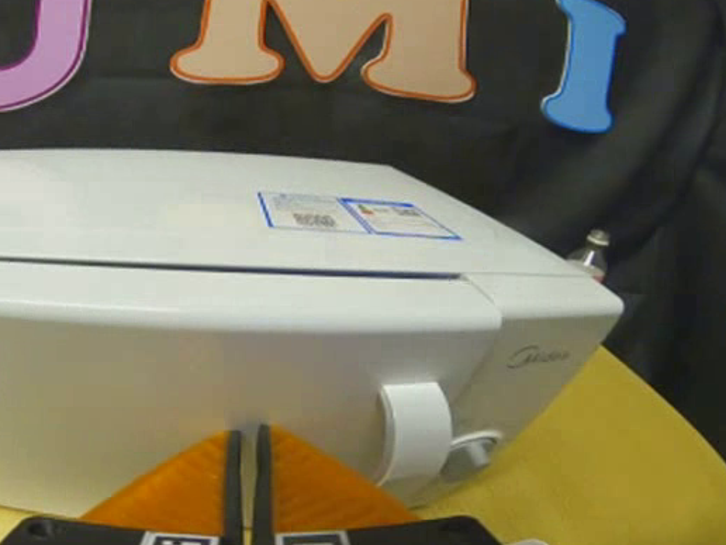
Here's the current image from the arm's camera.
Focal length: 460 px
**Question:** How far into the scene is the surface at x=18, y=75, counting from the camera?
**Answer:** 13.4 inches

**Question:** How far into the scene is the white handle @ x=412, y=433, counting from the camera?
**Answer:** 5.4 inches

**Question:** How far into the scene is the white microwave oven @ x=135, y=345, counting from the camera?
**Answer:** 4.2 inches

**Question:** How far into the scene is the surface at x=147, y=209, counting from the camera?
**Answer:** 6.8 inches

**Question:** How far into the scene is the surface at x=180, y=323, counting from the camera?
**Answer:** 4.2 inches

**Question:** How far into the scene is the surface at x=138, y=541, counting from the camera?
**Answer:** 2.5 inches

